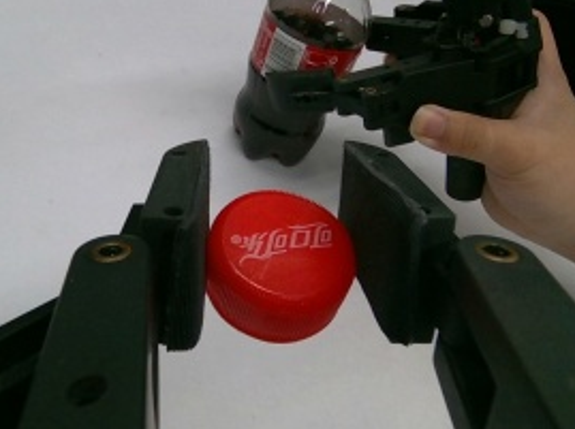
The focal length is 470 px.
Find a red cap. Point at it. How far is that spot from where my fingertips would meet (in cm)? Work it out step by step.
Where the fingertips would meet: at (285, 185), depth ≈ 11.2 cm
Red cap: at (278, 250), depth ≈ 9.6 cm
Forward = object depth − fingertip depth = 9.6 − 11.2 = -1.6 cm
Right of the fingertips ≈ -0.3 cm
Down from the fingertips ≈ 1.3 cm
Distance = √(forward² + right² + down²) = √((-1.6)² + (-0.3)² + 1.3²) = 2.1 cm
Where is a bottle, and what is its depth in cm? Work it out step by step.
Position in the image: (311, 33)
Opposite edges: (262, 23), (357, 53)
Apparent size = √((357 − 262)² + (53 − 23)²) = 100 px
Actual size ≈ 5.5 cm
Distance from the camera = focal length × actual size ÷ apparent size = 470 × 5.5 ÷ 100 = 25.9 cm
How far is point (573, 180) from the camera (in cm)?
23.0
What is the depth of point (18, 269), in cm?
22.9
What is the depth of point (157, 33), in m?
0.384
